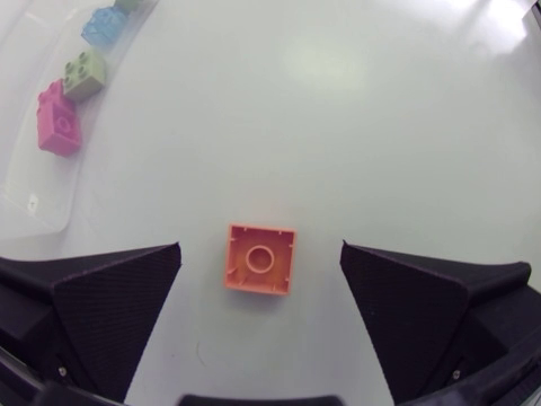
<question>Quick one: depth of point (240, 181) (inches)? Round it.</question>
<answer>About 6 inches from the camera.</answer>
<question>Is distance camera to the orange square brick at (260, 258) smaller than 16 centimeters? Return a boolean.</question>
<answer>true</answer>
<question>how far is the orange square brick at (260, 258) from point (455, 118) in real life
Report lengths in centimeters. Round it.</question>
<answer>Looks like 16 centimeters.</answer>
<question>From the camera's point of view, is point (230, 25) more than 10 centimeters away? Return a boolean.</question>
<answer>true</answer>
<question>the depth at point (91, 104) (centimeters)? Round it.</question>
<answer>Its depth is about 15 centimeters.</answer>
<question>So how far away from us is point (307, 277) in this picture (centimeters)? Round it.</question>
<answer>Approximately 14 centimeters.</answer>
